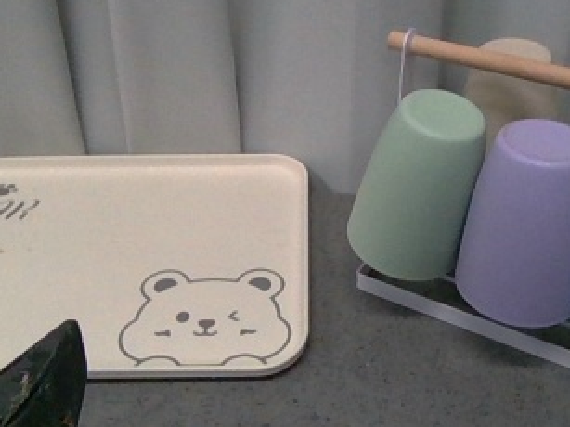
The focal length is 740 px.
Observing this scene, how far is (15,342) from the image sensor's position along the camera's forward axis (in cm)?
51.1

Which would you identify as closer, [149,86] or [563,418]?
[563,418]

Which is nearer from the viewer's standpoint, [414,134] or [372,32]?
[414,134]

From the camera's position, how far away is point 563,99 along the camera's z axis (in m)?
0.500

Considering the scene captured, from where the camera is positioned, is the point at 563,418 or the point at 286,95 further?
the point at 286,95

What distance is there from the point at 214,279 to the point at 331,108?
18.1cm

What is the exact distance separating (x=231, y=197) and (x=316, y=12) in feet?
0.580

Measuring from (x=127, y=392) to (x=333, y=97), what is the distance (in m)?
0.294

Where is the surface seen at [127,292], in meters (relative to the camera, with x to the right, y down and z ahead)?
(-0.115, 0.057, 0.548)

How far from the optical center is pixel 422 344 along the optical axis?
0.500 meters

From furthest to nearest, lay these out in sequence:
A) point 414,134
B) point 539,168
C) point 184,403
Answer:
1. point 184,403
2. point 414,134
3. point 539,168

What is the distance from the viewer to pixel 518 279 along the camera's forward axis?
417mm

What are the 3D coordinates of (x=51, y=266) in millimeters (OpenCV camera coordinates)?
(-179, 40, 577)

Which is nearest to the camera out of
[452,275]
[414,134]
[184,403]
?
[414,134]

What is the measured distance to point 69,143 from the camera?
0.689 meters

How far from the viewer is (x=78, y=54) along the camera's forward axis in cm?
64.4

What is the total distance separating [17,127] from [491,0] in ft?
1.400

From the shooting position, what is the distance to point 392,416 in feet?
1.473

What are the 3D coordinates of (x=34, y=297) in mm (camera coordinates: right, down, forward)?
(-182, 61, 549)

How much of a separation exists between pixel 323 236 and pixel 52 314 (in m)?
0.218

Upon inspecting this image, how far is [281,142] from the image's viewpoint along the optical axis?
0.668 meters

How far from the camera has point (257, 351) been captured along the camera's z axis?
0.493 meters

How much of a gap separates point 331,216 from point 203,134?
140 mm
